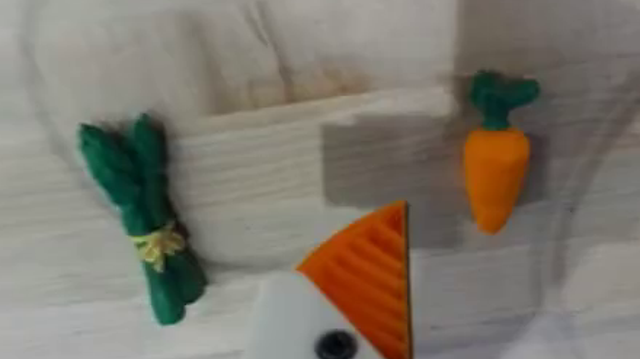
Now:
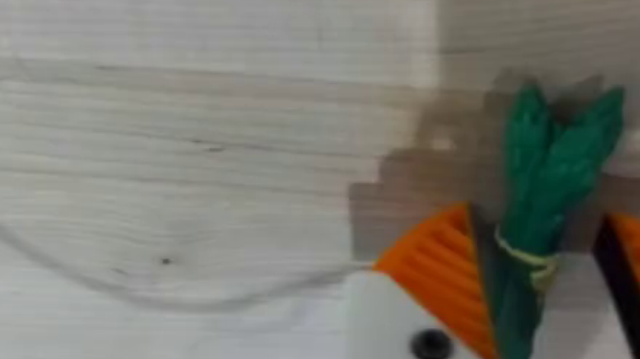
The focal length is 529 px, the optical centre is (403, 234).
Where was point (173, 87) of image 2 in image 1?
out of view
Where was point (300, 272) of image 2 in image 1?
out of view
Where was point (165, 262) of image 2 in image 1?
out of view
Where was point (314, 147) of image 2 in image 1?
out of view
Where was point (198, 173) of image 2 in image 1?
out of view
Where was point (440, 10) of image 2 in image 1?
out of view
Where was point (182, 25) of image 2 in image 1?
out of view
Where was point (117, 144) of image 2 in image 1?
out of view
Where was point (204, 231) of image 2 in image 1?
out of view
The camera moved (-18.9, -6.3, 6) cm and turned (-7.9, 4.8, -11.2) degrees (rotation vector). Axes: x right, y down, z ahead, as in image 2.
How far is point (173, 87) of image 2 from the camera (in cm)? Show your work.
Same point in image 1: out of view, so can't triangulate
Estimated depth ≈ 15.5 cm
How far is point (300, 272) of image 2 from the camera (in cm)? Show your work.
Same point in image 1: out of view, so can't triangulate
Estimated depth ≈ 18.9 cm
